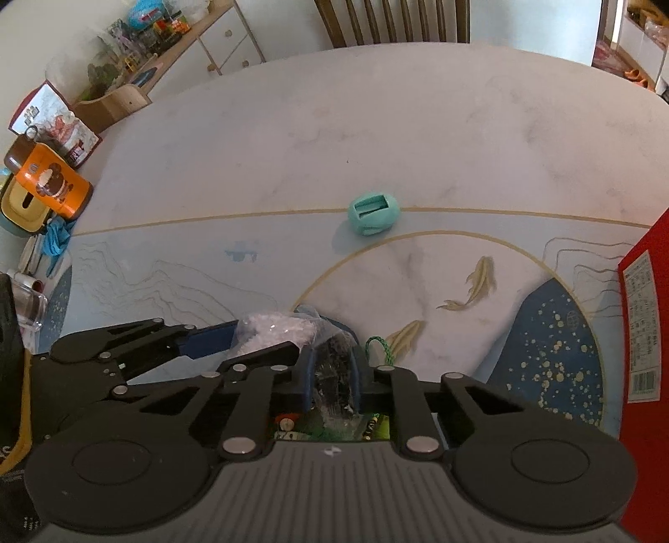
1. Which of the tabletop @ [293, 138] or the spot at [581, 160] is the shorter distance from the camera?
The spot at [581, 160].
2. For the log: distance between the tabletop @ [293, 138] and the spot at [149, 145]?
28.6 cm.
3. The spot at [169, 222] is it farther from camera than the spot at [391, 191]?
Yes.
